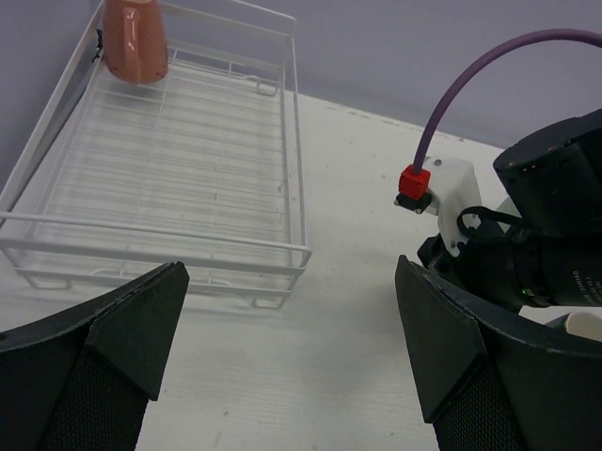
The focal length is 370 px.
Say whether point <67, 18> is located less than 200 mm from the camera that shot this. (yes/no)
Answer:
no
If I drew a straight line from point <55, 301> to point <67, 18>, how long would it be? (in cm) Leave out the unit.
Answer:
41.6
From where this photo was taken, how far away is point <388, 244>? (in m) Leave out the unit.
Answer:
0.522
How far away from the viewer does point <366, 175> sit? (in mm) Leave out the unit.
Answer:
589
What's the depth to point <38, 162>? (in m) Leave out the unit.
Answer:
0.443
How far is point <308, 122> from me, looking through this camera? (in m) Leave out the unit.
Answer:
0.623
